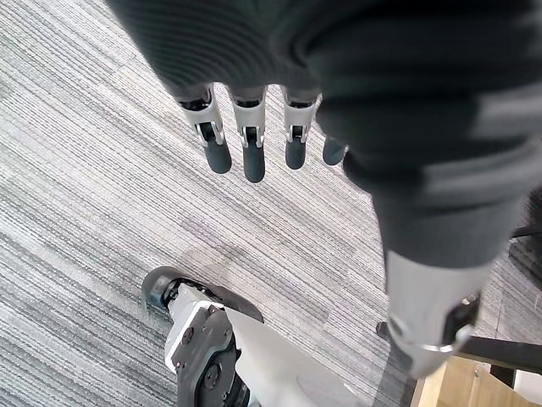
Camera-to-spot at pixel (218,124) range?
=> Around 13.6 cm.
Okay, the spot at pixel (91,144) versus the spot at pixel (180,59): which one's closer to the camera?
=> Pretty sure it's the spot at pixel (180,59).
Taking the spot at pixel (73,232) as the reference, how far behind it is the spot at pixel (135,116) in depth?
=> Depth difference is 5.9 cm.
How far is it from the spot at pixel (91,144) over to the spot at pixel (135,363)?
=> Around 34.8 cm, point to point.
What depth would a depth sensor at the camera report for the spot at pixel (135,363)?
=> Estimated at 37.3 cm.
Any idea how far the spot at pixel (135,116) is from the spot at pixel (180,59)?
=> That's roughly 45.2 cm.
